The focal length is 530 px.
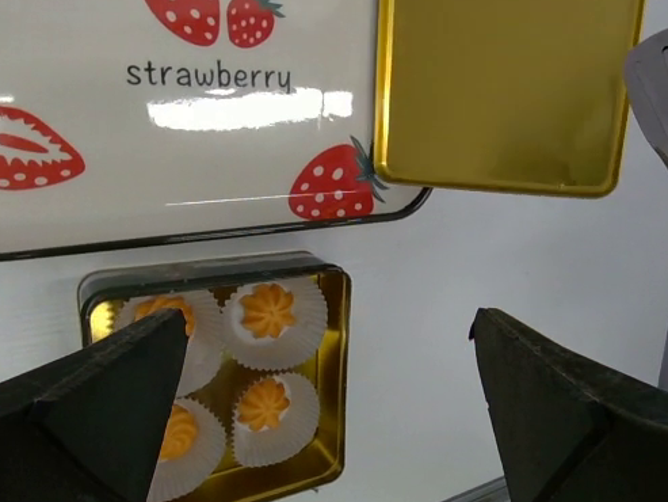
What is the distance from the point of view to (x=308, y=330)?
0.403 meters

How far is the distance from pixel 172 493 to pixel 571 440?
34.7cm

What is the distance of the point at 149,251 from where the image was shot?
35.3 cm

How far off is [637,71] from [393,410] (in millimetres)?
339

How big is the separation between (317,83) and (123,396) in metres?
0.312

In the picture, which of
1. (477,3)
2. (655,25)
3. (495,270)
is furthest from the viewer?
(655,25)

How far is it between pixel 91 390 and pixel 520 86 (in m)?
0.332

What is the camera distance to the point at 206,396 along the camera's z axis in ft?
1.232

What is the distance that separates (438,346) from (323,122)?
239mm

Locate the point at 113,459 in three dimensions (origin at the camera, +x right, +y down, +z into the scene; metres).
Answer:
(-0.043, 0.041, 0.103)

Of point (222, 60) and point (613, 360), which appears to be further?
point (613, 360)

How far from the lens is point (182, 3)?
328mm

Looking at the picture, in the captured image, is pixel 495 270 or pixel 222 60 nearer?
pixel 222 60

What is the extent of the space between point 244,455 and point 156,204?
19.3 centimetres

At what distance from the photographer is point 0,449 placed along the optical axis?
0.071 meters

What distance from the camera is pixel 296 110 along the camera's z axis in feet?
1.242

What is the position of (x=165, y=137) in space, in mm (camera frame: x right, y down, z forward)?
(-107, -72, 341)

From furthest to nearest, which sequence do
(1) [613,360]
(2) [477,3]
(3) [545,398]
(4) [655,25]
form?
(1) [613,360] > (4) [655,25] > (2) [477,3] > (3) [545,398]

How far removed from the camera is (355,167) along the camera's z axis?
1.346 ft

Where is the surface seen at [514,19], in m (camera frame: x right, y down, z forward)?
(0.118, -0.151, 0.344)

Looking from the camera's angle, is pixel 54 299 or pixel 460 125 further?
pixel 460 125

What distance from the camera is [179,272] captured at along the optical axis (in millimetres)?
344

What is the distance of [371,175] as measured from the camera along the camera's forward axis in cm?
41.9
